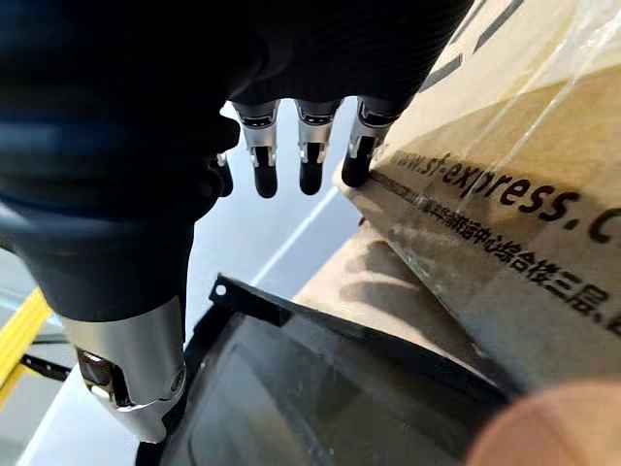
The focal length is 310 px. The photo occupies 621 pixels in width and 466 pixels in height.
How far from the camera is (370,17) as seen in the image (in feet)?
0.208

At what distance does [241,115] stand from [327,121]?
3.8 cm

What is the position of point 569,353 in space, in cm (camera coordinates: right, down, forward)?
(5.5, 2.1, 6.1)

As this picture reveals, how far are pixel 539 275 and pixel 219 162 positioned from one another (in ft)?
0.422

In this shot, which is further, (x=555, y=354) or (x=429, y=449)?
(x=429, y=449)

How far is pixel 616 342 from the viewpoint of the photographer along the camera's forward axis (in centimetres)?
5.6

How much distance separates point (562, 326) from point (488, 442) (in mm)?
35

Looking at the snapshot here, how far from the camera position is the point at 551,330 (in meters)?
0.065

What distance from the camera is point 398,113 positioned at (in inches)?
4.18

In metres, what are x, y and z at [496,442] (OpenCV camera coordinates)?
(0.049, 0.047, 0.075)

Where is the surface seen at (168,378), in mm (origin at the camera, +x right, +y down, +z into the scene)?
(-35, 35, 84)

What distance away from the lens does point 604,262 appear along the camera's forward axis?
0.063 metres

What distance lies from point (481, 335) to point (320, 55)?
0.078m

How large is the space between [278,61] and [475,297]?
7.5 cm

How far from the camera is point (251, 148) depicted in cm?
15.7

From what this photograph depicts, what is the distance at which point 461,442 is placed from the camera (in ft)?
0.287

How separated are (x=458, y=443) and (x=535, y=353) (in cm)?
4.0

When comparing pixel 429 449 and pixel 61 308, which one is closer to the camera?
pixel 61 308

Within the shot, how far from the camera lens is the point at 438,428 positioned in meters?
0.099

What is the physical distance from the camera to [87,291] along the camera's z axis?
61 mm
